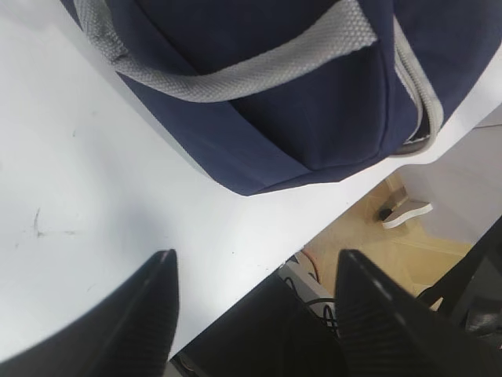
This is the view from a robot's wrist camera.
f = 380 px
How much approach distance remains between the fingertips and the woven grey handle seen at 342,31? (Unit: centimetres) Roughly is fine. 5
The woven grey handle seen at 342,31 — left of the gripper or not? No.
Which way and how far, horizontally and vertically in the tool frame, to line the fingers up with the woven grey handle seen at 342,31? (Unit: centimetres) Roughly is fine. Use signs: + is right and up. (3, 7)
